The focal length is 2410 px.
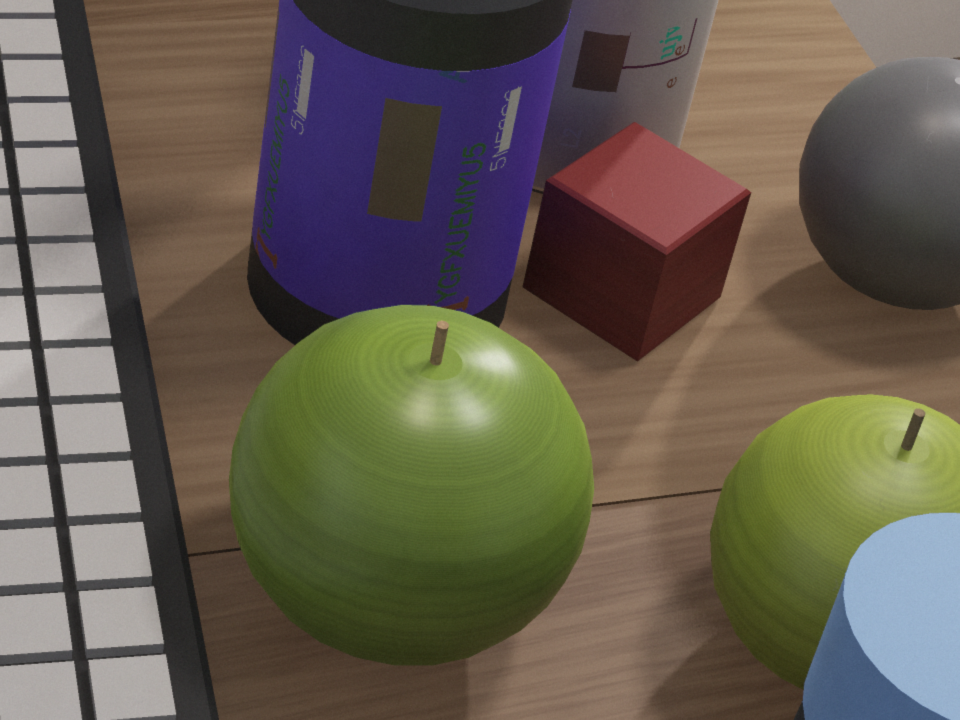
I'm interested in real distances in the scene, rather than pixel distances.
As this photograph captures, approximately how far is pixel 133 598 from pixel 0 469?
47 mm

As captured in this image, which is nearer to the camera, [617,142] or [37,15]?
[617,142]

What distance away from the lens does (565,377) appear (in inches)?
23.99

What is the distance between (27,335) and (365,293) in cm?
8.1

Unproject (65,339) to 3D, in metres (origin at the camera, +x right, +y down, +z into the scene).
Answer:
(-0.098, -0.005, 0.568)

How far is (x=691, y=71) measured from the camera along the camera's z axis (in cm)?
64.8

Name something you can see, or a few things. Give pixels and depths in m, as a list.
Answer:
- cube [635,239]: 0.597 m

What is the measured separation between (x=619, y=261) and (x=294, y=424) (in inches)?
5.41

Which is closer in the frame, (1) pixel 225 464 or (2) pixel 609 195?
(1) pixel 225 464

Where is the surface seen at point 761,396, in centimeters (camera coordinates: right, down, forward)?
(7.2, 0.9, 61.6)

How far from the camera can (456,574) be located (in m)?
0.487

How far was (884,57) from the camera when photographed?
1.915 meters

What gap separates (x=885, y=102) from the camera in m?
0.614

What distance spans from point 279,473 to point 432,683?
0.068 m

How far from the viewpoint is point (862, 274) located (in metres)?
0.625

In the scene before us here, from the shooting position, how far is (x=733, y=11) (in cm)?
74.7

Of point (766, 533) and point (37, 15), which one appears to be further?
point (37, 15)

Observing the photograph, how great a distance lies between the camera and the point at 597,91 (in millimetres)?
634
